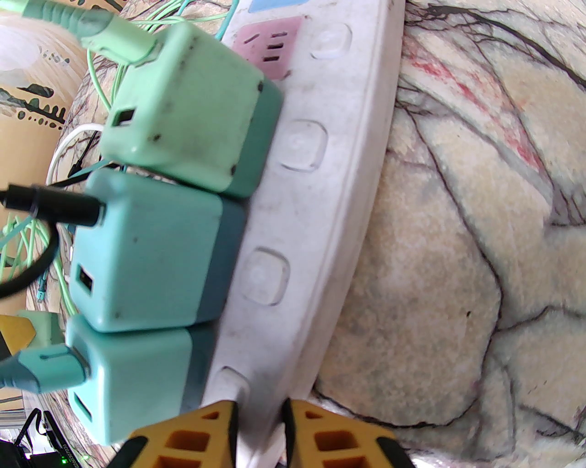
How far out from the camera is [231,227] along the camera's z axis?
9.2 centimetres

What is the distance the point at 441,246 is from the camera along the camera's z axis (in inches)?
3.57

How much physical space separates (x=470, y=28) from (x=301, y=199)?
11.4 cm

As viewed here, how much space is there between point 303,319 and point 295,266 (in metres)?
0.015

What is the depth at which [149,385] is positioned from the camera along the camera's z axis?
77 millimetres

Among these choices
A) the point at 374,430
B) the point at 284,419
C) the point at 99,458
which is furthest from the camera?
the point at 99,458

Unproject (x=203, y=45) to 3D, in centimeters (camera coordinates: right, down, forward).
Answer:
(-1.6, -4.9, 6.5)

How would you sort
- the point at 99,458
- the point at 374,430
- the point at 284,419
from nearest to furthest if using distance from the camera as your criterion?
1. the point at 374,430
2. the point at 284,419
3. the point at 99,458

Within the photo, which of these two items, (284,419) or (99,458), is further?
(99,458)

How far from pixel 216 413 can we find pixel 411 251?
82 millimetres

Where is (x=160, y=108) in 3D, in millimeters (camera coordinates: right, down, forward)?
(-24, -30, 63)

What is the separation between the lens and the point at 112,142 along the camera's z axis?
0.224 feet

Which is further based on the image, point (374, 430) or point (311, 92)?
point (311, 92)

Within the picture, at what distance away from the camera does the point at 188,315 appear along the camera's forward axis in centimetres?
8.6

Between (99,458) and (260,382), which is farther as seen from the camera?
(99,458)

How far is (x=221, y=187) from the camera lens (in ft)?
0.284

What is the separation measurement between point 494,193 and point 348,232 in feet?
0.185

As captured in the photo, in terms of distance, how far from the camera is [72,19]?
0.148 ft

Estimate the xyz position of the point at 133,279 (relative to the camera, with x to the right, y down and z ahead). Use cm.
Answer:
(-3.2, 1.0, 6.9)

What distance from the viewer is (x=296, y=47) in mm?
95

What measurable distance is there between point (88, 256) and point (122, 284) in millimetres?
13

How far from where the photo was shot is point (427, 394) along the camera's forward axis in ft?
0.278
